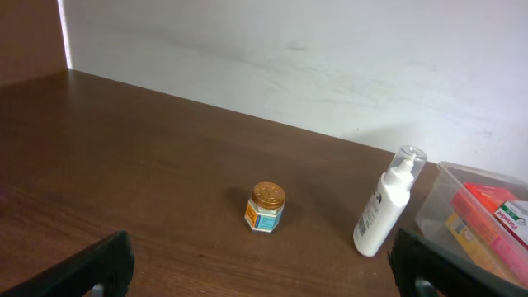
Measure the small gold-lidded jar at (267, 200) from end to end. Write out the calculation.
True span ≈ 6.0 cm
Edges: (257, 230), (273, 183)
Span in pixels = √((273 − 257)² + (230 − 183)²) = 50 px
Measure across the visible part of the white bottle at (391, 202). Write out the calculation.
True span ≈ 3.4 cm
Edges: (374, 193), (403, 208)
Span in pixels = √((403 − 374)² + (208 − 193)²) = 33 px
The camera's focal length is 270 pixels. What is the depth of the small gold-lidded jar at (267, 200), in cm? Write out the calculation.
Distance from the camera = focal length × true span ÷ span in pixels = 270 × 6.0 ÷ 50 = 32.4 cm
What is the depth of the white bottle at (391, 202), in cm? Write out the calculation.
Distance from the camera = focal length × true span ÷ span in pixels = 270 × 3.4 ÷ 33 = 27.8 cm
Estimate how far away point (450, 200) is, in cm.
35.2
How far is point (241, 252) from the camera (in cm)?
30.0
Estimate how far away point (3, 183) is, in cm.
31.6
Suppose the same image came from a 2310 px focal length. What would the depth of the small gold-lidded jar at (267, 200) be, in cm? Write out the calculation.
Distance from the camera = focal length × true span ÷ span in pixels = 2310 × 6.0 ÷ 50 = 277.2 cm
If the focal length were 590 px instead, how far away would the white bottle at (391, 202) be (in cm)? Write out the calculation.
Distance from the camera = focal length × true span ÷ span in pixels = 590 × 3.4 ÷ 33 = 60.8 cm
